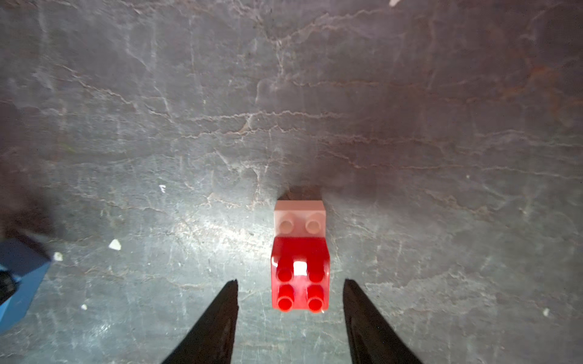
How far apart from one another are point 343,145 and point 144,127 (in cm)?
13.2

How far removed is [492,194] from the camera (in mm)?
137

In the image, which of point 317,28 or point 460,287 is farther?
point 460,287

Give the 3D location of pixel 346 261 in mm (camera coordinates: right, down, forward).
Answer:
(43, 56, 151)

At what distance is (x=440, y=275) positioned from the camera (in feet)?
0.494

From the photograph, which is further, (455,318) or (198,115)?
(455,318)

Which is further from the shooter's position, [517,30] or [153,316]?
[153,316]

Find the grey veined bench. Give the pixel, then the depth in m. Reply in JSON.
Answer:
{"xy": [441, 126], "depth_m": 0.130}

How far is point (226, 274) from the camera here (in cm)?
15.6

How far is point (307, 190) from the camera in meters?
0.141

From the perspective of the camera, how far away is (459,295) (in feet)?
0.503

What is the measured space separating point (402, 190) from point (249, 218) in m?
0.107

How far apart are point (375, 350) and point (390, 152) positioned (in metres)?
0.104

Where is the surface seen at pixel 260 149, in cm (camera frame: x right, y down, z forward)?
(-1.8, -1.8, 13.6)

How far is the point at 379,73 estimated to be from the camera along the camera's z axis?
125 mm

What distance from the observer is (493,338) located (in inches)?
6.30

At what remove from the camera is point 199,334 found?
6.5 cm

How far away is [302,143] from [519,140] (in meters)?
0.138
